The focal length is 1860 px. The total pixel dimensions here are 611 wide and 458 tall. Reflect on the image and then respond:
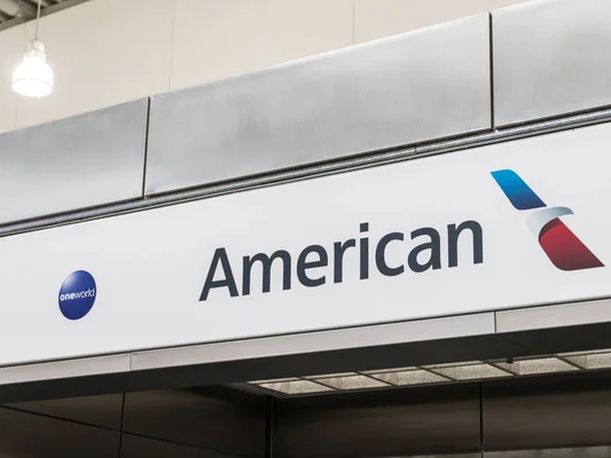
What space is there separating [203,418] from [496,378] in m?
1.96

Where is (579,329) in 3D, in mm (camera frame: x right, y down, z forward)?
(741, 271, 5035)

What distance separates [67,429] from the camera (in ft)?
33.1

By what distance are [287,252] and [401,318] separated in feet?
2.01

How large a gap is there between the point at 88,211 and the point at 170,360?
111 cm

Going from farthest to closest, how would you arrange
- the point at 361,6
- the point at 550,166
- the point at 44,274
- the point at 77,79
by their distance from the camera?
the point at 77,79 > the point at 361,6 > the point at 44,274 > the point at 550,166

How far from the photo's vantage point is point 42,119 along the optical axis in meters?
11.9

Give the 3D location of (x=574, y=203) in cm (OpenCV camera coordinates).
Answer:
(75, -7, 518)

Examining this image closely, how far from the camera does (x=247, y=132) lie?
664cm

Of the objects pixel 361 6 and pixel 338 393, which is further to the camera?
pixel 338 393

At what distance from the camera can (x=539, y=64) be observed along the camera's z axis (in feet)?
18.6

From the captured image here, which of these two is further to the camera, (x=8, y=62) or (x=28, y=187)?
(x=8, y=62)

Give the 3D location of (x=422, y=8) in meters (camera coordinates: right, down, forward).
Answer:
(0.60, -1.13, 9.56)

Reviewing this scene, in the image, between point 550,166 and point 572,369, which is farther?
point 572,369

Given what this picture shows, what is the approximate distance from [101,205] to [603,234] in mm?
2611

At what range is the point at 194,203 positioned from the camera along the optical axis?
6591mm

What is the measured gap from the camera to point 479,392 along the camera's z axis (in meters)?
11.1

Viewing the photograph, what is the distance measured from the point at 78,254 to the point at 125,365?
70cm

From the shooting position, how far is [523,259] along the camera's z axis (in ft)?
17.1

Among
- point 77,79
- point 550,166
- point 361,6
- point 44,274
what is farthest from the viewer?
point 77,79

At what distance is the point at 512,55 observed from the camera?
5.76 m

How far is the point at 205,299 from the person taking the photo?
620cm

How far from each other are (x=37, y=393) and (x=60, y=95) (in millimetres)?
4856
